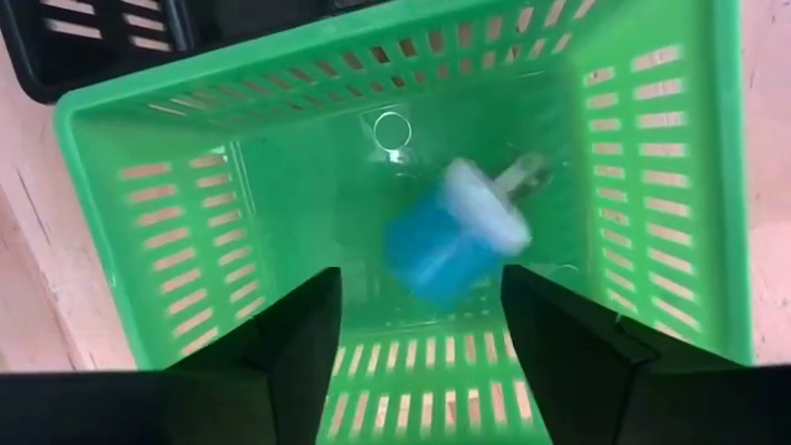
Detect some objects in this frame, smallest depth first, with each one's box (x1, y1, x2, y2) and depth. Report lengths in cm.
1. black plastic basket: [0, 0, 381, 104], 10.8 cm
2. green plastic basket: [57, 0, 751, 443], 14.2 cm

